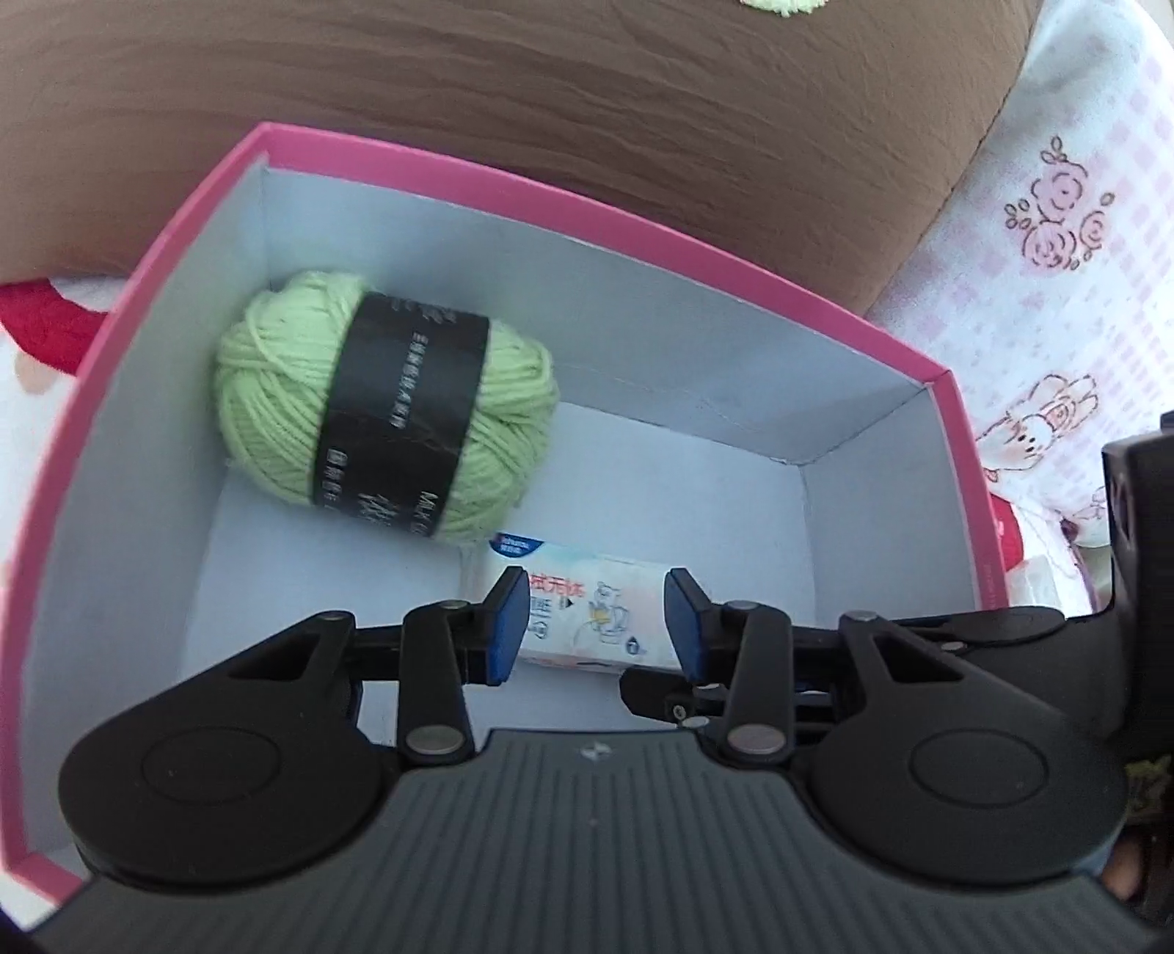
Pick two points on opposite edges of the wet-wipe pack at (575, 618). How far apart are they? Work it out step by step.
Physical size ≈ 4.2 cm
Endpoints: (566, 666), (588, 554)
Size in pixels = sqrt((588 - 566)^2 + (666 - 554)^2) = 114 px
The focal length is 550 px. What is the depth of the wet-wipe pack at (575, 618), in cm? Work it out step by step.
Depth = focal length * physical size / size in pixels = 550 * 4.2 / 114 = 20.3 cm
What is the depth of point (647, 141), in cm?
16.8
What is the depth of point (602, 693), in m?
0.198
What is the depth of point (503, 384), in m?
0.161
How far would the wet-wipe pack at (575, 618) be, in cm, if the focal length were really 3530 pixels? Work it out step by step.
Depth = focal length * physical size / size in pixels = 3530 * 4.2 / 114 = 130.1 cm
